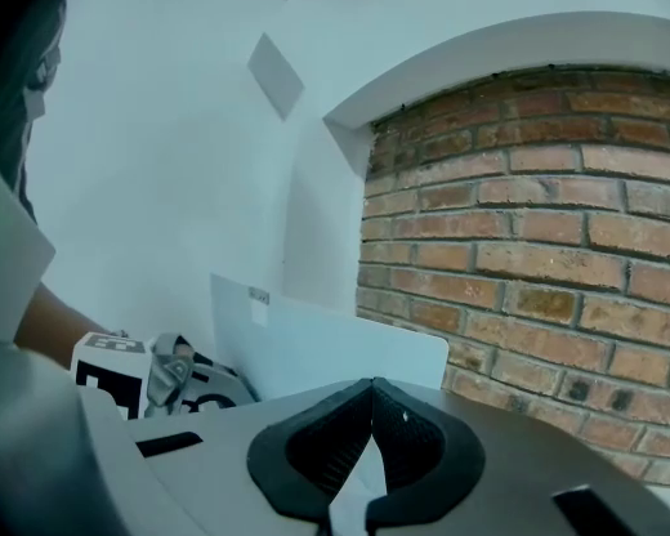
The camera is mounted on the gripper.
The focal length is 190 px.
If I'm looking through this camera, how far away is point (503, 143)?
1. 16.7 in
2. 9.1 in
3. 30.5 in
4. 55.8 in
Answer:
2. 9.1 in
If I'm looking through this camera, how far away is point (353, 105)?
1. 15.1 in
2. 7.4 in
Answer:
1. 15.1 in
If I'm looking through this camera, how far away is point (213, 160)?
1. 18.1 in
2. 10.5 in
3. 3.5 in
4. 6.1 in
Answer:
1. 18.1 in
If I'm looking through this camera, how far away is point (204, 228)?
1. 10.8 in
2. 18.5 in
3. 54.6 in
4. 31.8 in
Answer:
2. 18.5 in
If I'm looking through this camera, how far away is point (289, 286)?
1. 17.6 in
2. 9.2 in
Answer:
1. 17.6 in
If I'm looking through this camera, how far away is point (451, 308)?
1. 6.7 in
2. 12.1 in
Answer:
2. 12.1 in
